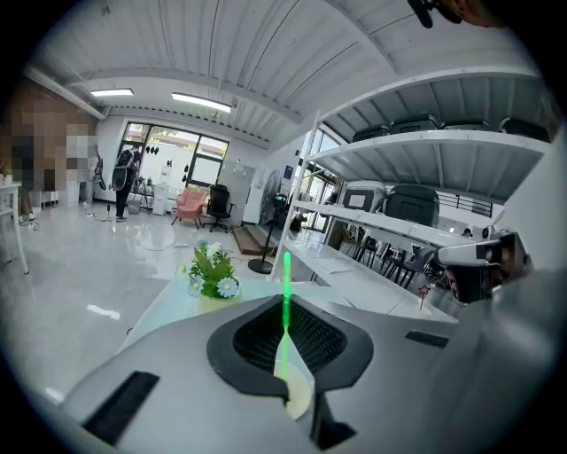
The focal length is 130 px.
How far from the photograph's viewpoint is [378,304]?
1.661 feet

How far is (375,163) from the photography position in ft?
2.589

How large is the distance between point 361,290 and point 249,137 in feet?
14.712

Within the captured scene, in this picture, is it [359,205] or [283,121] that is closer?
[359,205]

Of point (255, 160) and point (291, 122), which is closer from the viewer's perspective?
point (291, 122)

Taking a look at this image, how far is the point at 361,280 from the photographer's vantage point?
74.7cm

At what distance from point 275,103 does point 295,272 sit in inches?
122.36

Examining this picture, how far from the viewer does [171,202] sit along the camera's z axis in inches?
121.79

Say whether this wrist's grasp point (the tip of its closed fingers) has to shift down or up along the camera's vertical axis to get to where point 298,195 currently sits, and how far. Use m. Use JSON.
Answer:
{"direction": "up", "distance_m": 0.347}

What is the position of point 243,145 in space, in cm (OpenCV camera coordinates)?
(-121.2, -247.7, 357.7)

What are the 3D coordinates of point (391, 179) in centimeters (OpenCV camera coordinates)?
(91.8, -41.1, 92.0)

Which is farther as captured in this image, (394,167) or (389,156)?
(394,167)

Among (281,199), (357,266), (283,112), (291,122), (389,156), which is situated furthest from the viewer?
(291,122)

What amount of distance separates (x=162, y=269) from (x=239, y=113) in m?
3.514

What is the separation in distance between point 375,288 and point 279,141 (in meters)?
3.800

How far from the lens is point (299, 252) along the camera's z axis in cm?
102.1

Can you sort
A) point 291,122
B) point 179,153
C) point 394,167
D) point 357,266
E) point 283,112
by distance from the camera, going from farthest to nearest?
point 179,153, point 291,122, point 283,112, point 357,266, point 394,167

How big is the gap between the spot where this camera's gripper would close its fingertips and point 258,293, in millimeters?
353

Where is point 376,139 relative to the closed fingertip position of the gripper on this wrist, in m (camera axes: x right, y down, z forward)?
(0.492, -0.525, 0.440)

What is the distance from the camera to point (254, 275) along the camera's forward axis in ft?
5.697

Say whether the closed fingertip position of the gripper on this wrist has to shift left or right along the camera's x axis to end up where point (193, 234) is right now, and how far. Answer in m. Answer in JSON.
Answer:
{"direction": "left", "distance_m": 1.817}

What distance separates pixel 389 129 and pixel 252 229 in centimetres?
334.4

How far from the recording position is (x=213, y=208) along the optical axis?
3116 millimetres

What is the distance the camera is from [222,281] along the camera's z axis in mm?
230

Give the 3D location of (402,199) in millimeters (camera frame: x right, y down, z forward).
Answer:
(639, -149, 568)

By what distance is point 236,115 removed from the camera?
263.4cm

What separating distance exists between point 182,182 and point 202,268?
436.3 centimetres
